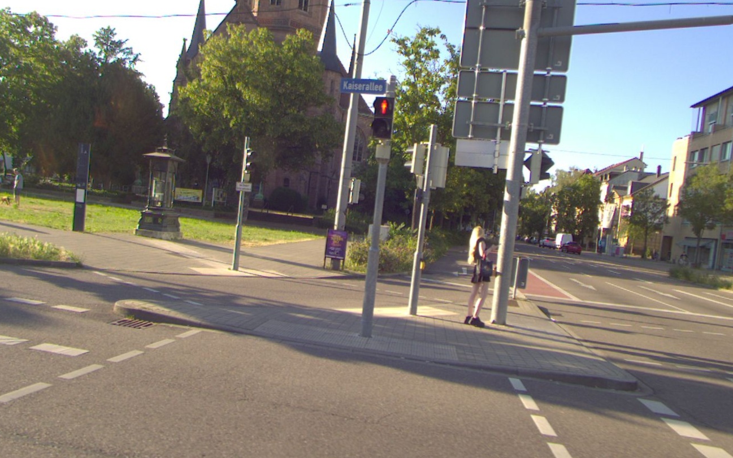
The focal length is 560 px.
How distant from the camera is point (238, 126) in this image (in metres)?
39.2

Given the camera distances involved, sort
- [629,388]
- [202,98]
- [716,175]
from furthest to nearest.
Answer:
[716,175] → [202,98] → [629,388]

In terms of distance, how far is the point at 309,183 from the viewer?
2696 inches

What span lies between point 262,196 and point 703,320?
5065 centimetres

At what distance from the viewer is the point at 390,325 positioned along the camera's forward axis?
29.8 feet

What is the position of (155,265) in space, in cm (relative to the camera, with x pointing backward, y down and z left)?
(-1369, 88, 531)

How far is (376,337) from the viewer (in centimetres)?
787

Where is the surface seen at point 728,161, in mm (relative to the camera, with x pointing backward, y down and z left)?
(-64576, -7142, -39832)

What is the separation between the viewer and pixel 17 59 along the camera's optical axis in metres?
53.7

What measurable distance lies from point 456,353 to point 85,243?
1222cm

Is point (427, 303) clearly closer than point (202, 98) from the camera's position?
Yes

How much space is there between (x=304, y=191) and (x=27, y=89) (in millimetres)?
30790

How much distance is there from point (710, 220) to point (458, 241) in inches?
1033

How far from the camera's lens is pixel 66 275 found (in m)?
10.6

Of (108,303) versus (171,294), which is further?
(171,294)

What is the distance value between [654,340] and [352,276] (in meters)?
8.61

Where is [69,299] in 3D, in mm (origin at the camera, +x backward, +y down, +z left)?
(-8099, 1025, 4481)

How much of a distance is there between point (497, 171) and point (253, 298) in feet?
17.2

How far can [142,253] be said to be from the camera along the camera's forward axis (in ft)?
50.3

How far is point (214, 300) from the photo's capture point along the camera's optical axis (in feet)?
32.2

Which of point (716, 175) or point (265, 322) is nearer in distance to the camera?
point (265, 322)

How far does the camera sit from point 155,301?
29.3 feet

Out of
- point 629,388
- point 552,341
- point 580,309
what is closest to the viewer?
point 629,388
